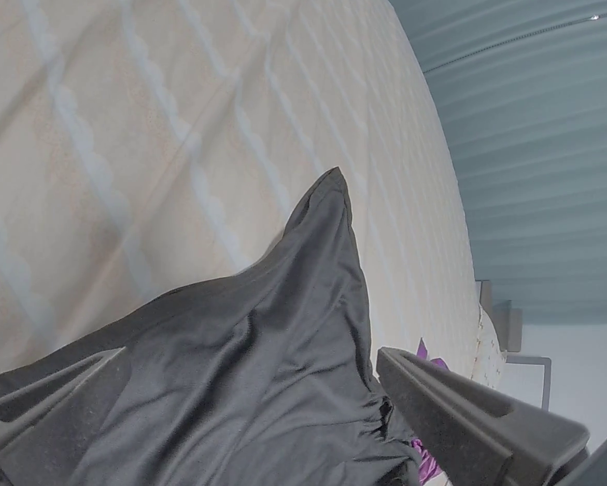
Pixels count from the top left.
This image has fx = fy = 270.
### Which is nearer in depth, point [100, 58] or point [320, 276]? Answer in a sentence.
That would be point [100, 58].

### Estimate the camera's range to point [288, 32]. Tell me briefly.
Roughly 29.5 centimetres.

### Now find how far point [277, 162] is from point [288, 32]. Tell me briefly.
Around 19.9 centimetres.

